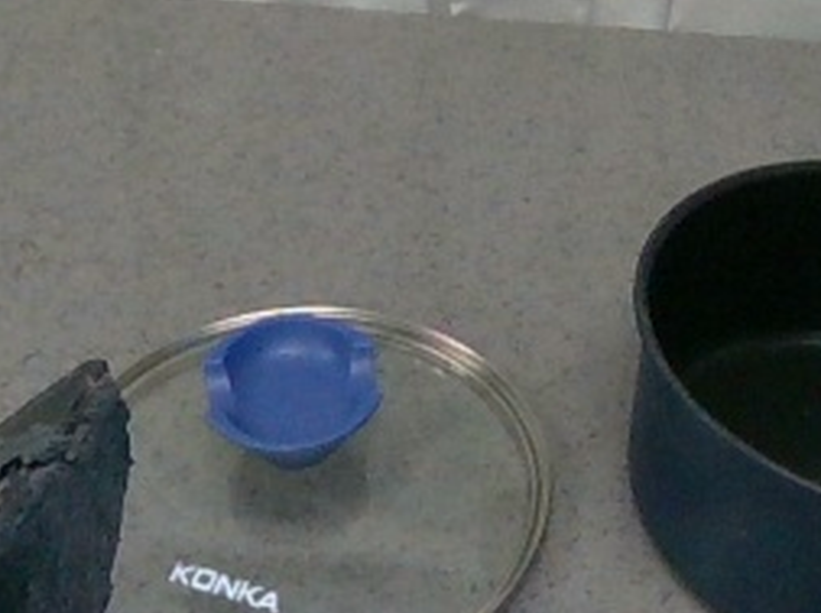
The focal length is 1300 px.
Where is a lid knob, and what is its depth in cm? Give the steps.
Location: (296, 377)
Edges: (209, 392), (378, 392)
Size in the image = 378 - 209 = 169 px
Actual size ~ 5.3 cm
Distance from the camera = focal length * actual size / size in the image = 1300 * 5.3 / 169 = 40.8 cm
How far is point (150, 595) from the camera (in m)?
0.401
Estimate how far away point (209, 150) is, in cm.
61.2
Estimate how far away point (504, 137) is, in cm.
63.9
